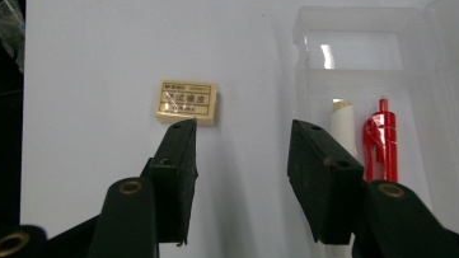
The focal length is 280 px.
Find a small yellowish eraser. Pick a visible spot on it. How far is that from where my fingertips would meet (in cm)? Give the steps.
Where the fingertips would meet: pixel (237, 136), depth ≈ 11.2 cm
Small yellowish eraser: pixel (187, 98), depth ≈ 15.4 cm
Ahead = object depth - fingertip depth = 15.4 - 11.2 = 4.2 cm
Right of the fingertips ≈ -2.4 cm
Down from the fingertips ≈ -1.9 cm
Straight-line distance = sqrt(ahead^2 + right^2 + down^2) = sqrt(4.2^2 + (-2.4)^2 + (-1.9)^2) = 5.2 cm
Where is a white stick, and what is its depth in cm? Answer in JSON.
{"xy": [17, 14], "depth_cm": 100.2}
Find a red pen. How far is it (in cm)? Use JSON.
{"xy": [379, 125], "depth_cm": 14.8}
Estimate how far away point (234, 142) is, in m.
0.158
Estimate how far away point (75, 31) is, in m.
0.186
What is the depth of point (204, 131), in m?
0.161
